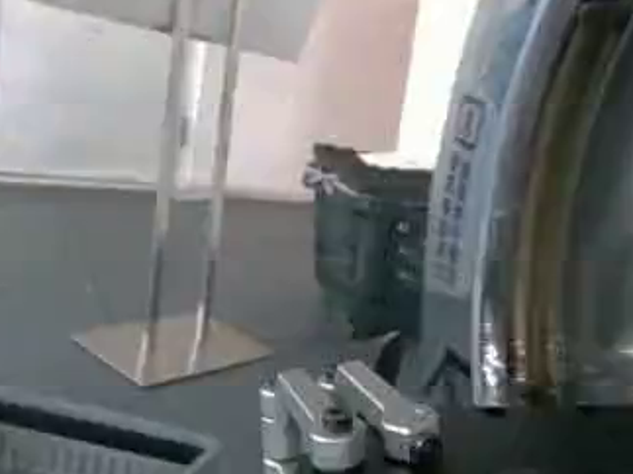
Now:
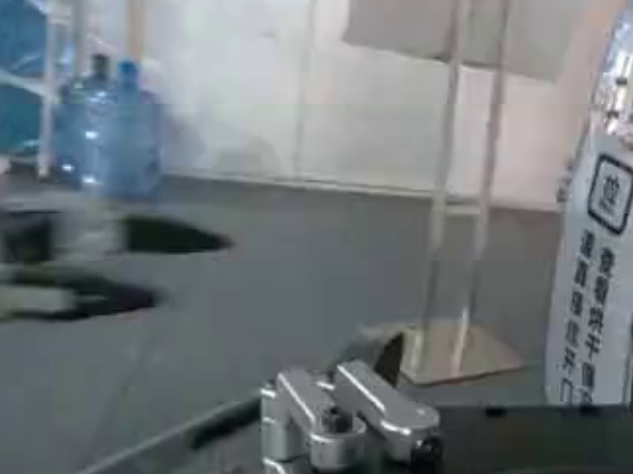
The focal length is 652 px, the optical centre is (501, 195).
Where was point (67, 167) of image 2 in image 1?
out of view
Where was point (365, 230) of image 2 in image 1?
[79, 227]
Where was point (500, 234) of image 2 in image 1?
[236, 225]
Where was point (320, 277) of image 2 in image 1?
[15, 281]
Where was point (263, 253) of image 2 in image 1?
out of view
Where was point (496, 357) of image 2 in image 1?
[238, 349]
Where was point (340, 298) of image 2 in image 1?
[42, 304]
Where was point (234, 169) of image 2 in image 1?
out of view
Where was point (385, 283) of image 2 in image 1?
[103, 283]
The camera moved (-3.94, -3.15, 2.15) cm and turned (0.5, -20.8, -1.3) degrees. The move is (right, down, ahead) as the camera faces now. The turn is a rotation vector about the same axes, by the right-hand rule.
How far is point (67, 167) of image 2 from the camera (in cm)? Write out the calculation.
Same point in image 1: out of view, so can't triangulate
Estimated depth ≈ 287.0 cm
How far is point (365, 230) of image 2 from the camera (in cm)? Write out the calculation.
Same point in image 1: (79, 227)
Lens distortion: small
With the camera's turn undone = (79, 227) rotated by (-0.5, 20.8, 1.3) degrees = (360, 222)
Disparity in y = 222 - 230 = -8 px, too small to triangulate
Estimated depth ≈ 262.2 cm
